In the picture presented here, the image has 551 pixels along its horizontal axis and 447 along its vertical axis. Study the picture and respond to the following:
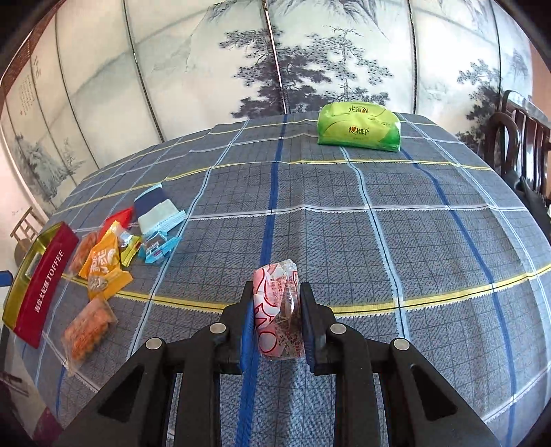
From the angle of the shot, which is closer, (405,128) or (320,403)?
(320,403)

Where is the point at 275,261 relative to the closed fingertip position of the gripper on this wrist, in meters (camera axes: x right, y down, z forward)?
(-0.002, -0.013, 0.046)

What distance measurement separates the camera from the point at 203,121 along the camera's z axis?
65.3cm

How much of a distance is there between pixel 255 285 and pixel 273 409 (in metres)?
0.081

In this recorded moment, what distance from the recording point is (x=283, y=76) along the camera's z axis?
20.59 inches

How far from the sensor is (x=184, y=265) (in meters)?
0.189

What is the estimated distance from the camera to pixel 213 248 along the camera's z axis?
19.7 cm

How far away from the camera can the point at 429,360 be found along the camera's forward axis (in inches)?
3.67

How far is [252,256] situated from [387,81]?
741 mm

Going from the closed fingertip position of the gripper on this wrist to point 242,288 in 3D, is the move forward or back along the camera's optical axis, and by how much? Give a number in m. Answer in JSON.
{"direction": "forward", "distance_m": 0.034}

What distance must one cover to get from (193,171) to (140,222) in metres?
0.142

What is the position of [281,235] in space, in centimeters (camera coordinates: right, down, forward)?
(0.5, 0.2, 19.5)

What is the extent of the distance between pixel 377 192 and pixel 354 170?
5.2cm

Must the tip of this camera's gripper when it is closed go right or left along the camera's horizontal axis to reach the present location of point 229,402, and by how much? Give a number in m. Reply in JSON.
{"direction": "left", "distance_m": 0.031}

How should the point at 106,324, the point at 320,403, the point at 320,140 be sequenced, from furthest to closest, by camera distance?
1. the point at 320,140
2. the point at 106,324
3. the point at 320,403

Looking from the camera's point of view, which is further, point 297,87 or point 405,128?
point 297,87

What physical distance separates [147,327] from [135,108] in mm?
858

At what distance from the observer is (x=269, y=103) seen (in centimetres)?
59.5

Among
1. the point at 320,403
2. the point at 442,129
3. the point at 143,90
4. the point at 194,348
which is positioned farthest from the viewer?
the point at 143,90

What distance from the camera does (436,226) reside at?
6.65 inches

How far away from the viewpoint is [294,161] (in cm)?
29.1

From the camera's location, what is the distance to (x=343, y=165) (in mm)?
266

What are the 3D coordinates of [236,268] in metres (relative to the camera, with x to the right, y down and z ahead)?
(-0.034, 0.030, 0.178)

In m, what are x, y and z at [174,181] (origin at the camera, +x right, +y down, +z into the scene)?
(-0.171, -0.088, 0.322)

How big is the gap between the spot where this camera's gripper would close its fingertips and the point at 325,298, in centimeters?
3.9

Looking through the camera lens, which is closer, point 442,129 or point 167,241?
point 167,241

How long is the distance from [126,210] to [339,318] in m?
0.324
